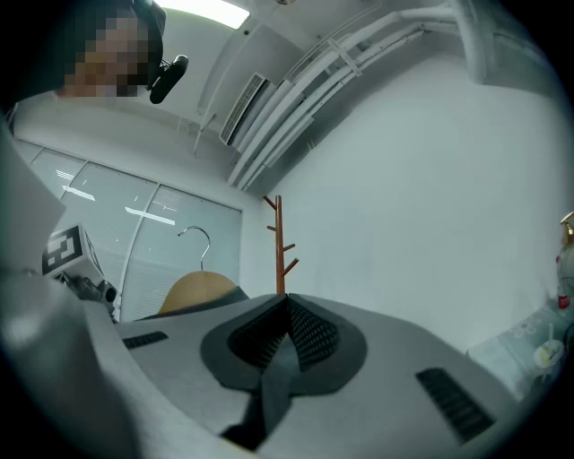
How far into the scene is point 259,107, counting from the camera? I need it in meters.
around 1.02 meters
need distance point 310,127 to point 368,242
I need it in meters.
around 1.51 meters
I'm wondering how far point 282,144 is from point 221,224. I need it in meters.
around 1.01 meters
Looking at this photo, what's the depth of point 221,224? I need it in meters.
around 1.27 meters
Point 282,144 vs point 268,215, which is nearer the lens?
point 282,144
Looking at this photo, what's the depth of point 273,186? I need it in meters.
around 1.62 meters
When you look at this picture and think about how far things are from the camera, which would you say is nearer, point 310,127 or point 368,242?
point 368,242
